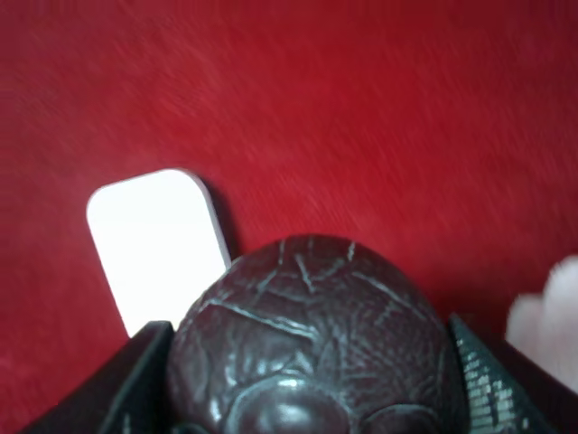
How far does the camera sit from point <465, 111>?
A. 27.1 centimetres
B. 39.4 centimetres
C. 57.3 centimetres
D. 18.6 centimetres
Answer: A
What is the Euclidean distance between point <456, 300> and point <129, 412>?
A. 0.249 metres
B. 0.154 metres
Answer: A
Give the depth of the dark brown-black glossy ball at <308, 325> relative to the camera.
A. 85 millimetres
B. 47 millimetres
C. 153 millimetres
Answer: A
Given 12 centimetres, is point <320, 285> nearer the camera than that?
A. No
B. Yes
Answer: B
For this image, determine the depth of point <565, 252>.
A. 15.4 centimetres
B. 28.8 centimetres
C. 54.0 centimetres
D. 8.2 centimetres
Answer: B
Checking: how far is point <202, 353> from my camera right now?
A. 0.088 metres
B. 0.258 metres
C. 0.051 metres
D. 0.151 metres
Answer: A
